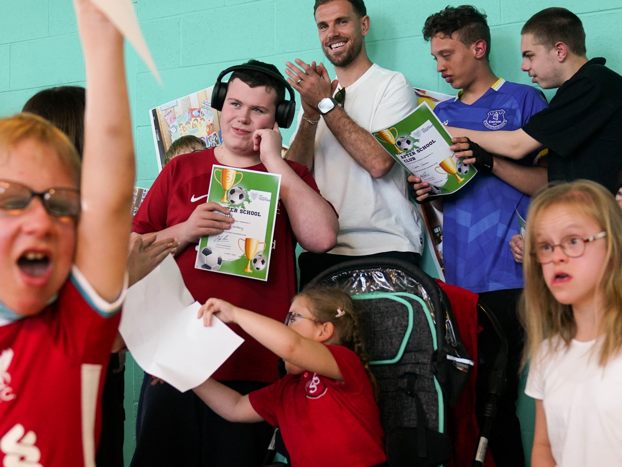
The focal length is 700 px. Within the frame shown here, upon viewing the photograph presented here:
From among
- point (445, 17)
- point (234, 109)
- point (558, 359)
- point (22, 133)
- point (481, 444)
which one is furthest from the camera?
point (445, 17)

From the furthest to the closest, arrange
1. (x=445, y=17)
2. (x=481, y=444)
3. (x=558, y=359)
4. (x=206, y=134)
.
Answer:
(x=206, y=134)
(x=445, y=17)
(x=481, y=444)
(x=558, y=359)

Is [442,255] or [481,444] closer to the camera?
[481,444]

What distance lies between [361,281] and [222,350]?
657mm

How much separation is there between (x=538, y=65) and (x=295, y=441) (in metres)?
1.53

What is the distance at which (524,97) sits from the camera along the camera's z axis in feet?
8.20

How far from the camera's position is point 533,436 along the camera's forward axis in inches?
93.8

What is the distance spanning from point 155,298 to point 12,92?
2.48 m

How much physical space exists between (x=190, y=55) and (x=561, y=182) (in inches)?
82.3

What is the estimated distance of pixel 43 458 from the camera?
2.51ft

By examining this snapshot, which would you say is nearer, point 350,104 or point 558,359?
point 558,359

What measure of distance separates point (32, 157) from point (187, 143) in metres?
2.16

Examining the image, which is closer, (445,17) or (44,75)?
(445,17)

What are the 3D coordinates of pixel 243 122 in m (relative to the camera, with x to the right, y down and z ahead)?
(-0.20, -0.33, 2.06)

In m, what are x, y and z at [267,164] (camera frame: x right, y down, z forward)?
(-0.13, -0.20, 2.03)

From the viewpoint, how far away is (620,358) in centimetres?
125

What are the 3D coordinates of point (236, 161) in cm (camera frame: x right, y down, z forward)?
(-23, -22, 210)

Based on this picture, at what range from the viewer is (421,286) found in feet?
6.29

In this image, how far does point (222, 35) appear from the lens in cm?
314

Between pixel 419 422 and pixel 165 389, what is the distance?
0.68 metres

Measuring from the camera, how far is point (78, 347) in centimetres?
80

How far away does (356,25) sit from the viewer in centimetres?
263

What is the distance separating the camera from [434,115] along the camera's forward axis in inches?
87.6
